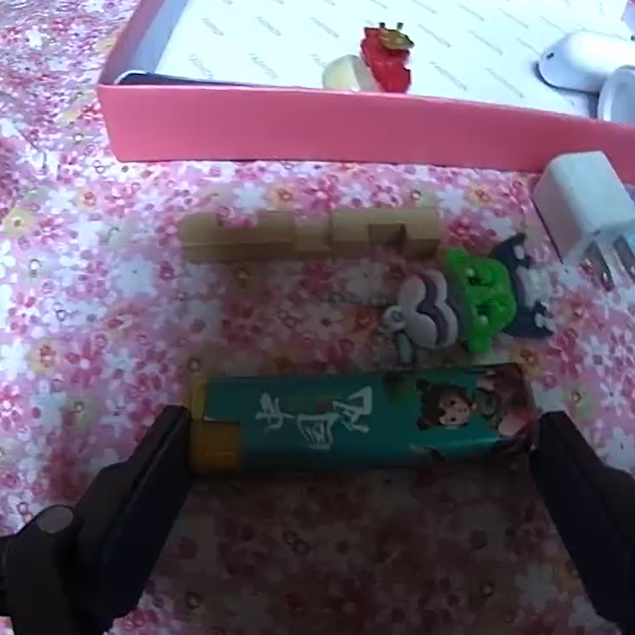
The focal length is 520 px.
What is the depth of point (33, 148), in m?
0.163
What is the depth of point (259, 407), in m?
0.109
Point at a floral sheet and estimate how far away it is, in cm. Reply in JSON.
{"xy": [6, 293], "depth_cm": 13.3}
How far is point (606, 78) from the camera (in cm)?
19.0
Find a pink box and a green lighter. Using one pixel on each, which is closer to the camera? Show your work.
Pink box: pixel (426, 142), depth ≈ 16.8 cm
Green lighter: pixel (359, 419), depth ≈ 10.8 cm
Compare the depths: 10.8 < 16.8
Closer to the camera: green lighter
